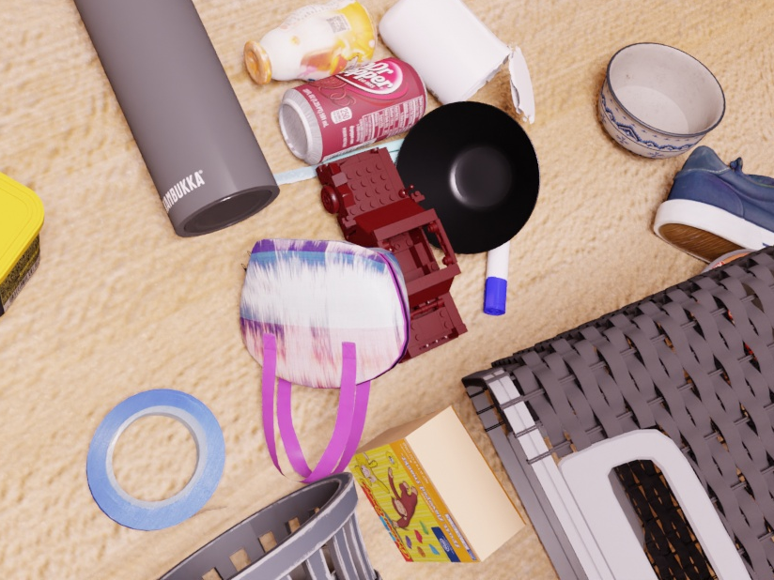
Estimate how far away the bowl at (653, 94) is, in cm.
82.1
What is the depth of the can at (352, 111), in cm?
70.8
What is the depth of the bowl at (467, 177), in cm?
72.1
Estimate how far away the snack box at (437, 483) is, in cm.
59.4
